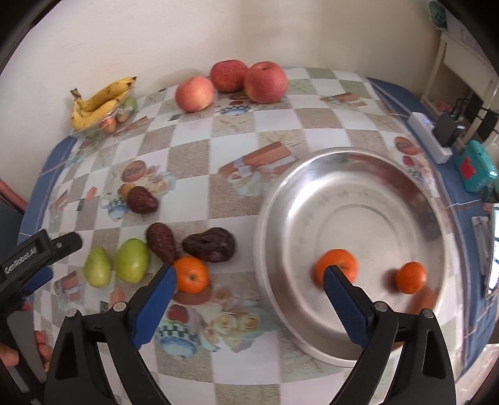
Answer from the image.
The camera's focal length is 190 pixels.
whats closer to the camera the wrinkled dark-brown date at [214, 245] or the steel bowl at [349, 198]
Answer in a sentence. From the camera's viewpoint, the closer of the wrinkled dark-brown date at [214, 245] and the steel bowl at [349, 198] is the wrinkled dark-brown date.
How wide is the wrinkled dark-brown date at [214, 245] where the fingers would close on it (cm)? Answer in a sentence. The width of the wrinkled dark-brown date at [214, 245] is 2.9 centimetres.
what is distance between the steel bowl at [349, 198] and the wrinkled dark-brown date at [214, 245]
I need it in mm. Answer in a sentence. The estimated distance from the wrinkled dark-brown date at [214, 245] to the steel bowl at [349, 198] is 157 millimetres.
